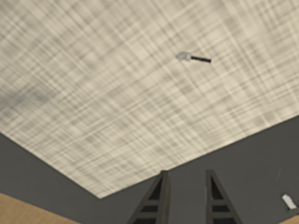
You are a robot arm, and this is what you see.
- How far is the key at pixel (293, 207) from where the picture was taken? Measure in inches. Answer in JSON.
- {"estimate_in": 12.3}
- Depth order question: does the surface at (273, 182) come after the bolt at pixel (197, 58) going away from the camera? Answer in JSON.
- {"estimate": true}
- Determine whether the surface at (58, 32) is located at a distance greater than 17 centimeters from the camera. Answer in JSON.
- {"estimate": true}
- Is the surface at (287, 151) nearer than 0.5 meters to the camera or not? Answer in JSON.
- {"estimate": true}
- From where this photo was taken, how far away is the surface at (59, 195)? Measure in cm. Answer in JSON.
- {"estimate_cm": 39.1}
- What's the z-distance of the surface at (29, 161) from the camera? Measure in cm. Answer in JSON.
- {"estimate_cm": 34.9}
